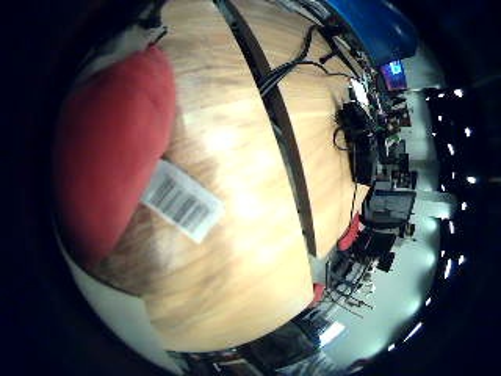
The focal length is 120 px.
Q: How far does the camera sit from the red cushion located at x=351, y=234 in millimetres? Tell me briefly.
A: I'd estimate 833 millimetres.
